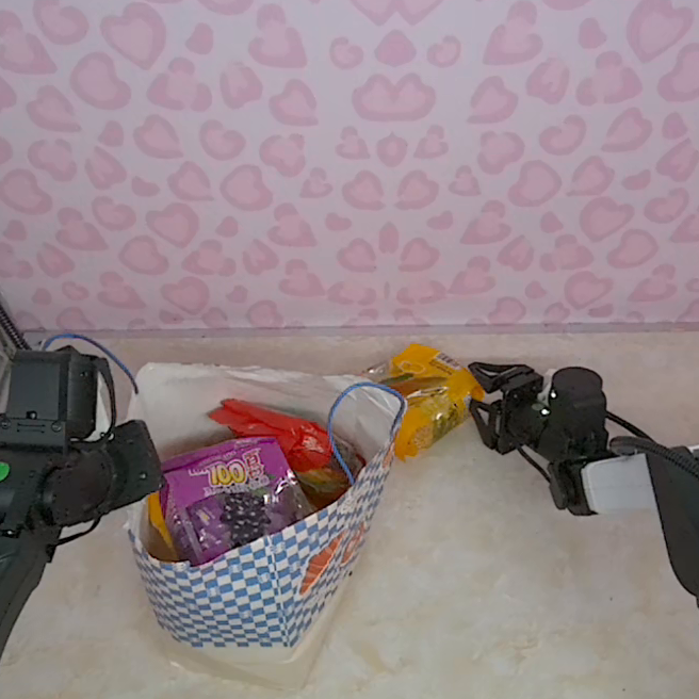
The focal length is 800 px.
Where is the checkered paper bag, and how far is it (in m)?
(273, 608), 0.751 m
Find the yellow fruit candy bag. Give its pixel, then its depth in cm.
(161, 538), 82.3 cm
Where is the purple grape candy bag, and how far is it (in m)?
(221, 500), 0.779 m
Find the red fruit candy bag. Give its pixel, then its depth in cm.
(309, 446), 86.2 cm
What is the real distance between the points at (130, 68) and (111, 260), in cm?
29.4
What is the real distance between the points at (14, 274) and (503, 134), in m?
0.725
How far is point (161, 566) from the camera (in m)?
0.682
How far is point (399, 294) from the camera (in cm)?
121.3
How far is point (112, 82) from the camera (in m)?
0.958
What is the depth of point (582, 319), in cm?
126.4
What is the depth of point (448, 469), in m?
1.073
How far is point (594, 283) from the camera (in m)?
1.211
